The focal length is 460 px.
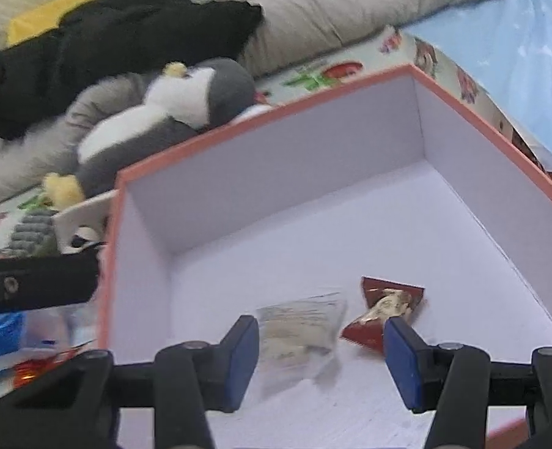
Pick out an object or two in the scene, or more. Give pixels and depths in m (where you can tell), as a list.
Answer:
- red snack packet [384, 308]
- orange-rimmed box [476, 156]: 0.340 m
- clear plastic packet [304, 330]
- grey penguin plush [167, 122]: 0.554 m

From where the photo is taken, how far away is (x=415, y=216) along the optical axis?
1.377 feet

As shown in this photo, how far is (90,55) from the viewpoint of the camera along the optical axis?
2.277 ft

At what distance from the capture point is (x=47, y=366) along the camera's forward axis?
41.9 centimetres

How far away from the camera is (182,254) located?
489 millimetres

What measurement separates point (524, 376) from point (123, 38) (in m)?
0.743

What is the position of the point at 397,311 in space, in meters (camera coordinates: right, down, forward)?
(0.088, 0.064, 0.321)

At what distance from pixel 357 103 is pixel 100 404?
0.398 metres

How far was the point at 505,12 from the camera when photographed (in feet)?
2.268

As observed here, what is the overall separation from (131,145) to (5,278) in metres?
0.414

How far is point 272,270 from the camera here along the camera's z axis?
0.430 metres

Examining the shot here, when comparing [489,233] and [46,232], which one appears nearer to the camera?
[489,233]

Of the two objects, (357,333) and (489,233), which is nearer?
(357,333)

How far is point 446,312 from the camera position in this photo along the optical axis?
33.6cm

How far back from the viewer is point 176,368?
87 millimetres

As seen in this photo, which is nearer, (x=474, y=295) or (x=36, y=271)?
(x=36, y=271)

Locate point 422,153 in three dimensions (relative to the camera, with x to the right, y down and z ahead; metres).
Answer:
(0.157, -0.077, 0.467)

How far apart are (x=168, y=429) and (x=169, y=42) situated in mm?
683
